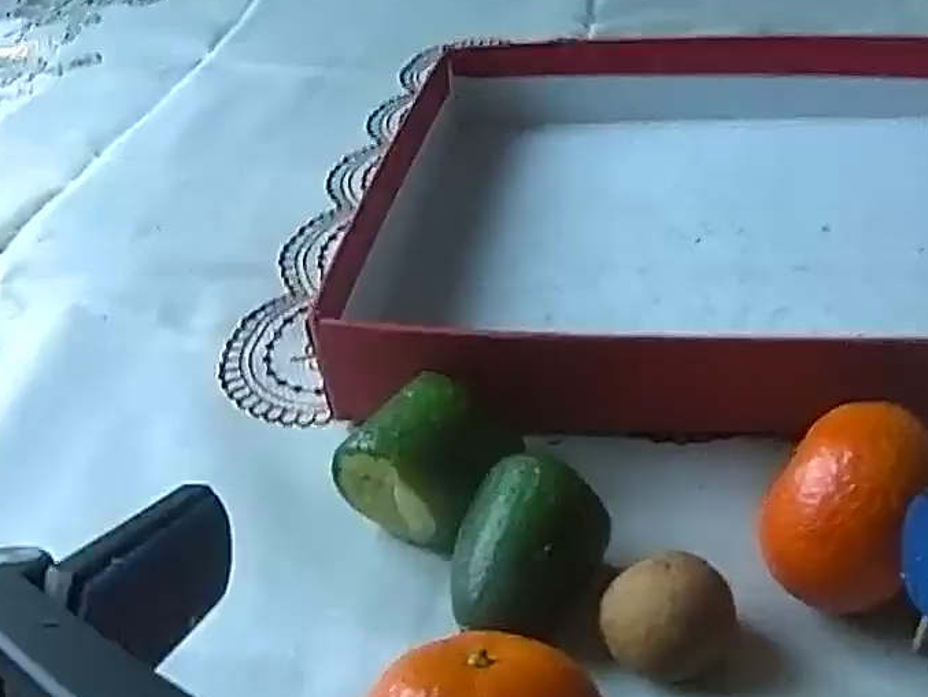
Operator: If this photo were printed on clear film and viewed from the back, would the tan round fruit near (669, 611) be on the right or left of the tangerine near (829, 517)?
Robot: right
Operator: Suppose a robot labels objects in order along a horizontal pass, and the tan round fruit near (669, 611) gets an earlier label than the tangerine near (829, 517). Did it start at the left or right?
Robot: left
